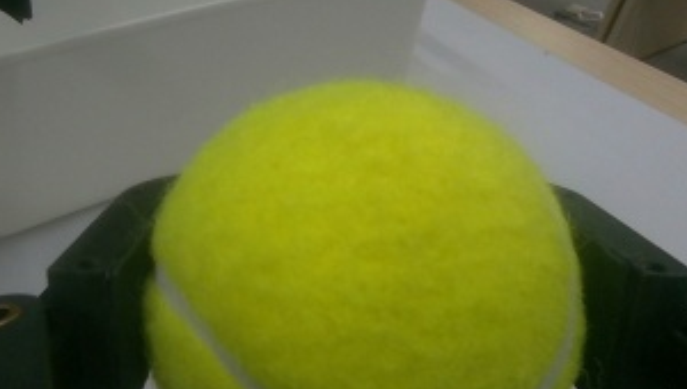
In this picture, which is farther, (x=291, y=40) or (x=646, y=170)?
(x=646, y=170)

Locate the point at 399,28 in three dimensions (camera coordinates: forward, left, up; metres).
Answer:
(0.287, -0.032, 0.096)

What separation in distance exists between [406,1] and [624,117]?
17.3cm

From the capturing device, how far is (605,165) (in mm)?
302

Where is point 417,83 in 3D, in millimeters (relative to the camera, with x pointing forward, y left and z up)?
(347, -51, 77)

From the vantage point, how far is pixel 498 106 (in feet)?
1.11

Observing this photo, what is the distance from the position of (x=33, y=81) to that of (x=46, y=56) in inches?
0.45

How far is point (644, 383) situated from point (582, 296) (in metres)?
0.01

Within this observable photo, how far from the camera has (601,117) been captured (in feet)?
1.11

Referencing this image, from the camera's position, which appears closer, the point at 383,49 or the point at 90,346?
the point at 90,346

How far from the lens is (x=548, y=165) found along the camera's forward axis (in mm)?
298

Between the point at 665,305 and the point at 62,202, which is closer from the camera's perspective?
the point at 665,305

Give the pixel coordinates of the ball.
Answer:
[365,271]

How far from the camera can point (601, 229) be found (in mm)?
81

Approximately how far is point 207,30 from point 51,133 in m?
0.08

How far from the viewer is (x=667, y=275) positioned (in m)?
0.07

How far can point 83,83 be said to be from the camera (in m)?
0.19

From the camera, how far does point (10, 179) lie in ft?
0.65
